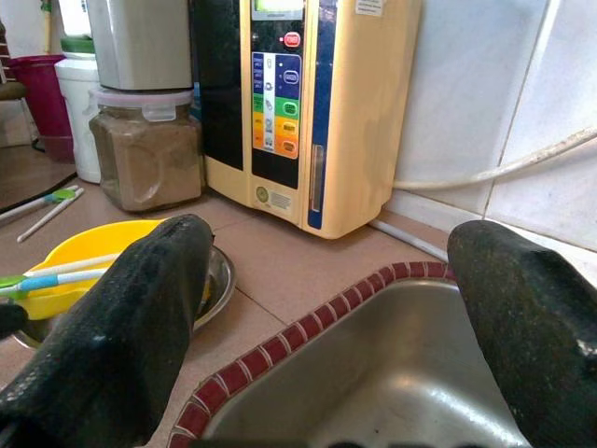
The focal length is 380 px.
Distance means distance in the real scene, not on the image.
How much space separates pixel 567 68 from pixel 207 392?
41.8 cm

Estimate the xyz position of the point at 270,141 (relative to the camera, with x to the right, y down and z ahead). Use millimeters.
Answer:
(-28, -82, 400)

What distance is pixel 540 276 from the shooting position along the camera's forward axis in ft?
0.22

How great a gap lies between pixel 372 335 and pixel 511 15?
1.148 feet

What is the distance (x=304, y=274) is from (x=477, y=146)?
9.58 inches

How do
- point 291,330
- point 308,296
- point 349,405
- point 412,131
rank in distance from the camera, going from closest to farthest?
point 291,330
point 308,296
point 349,405
point 412,131

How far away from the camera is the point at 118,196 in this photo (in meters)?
0.46

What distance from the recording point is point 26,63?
0.56m

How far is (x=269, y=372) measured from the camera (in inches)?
10.85

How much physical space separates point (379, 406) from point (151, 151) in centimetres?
38.8

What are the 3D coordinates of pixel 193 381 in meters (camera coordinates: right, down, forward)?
(-0.070, 0.111, 0.252)

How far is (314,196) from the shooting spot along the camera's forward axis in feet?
1.25

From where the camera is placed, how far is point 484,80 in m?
0.40

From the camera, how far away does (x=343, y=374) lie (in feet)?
1.20

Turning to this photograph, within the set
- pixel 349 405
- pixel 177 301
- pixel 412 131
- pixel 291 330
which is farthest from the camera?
pixel 412 131

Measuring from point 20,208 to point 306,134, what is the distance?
0.36 metres

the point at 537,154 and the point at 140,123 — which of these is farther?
the point at 140,123

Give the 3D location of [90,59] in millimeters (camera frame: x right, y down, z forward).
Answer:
(-275, -212, 494)

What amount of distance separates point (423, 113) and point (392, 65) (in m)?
0.10

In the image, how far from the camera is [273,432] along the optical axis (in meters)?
0.30

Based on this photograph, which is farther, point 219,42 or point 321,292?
point 219,42

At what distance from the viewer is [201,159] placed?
49.1 cm

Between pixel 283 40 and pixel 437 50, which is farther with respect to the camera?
pixel 437 50
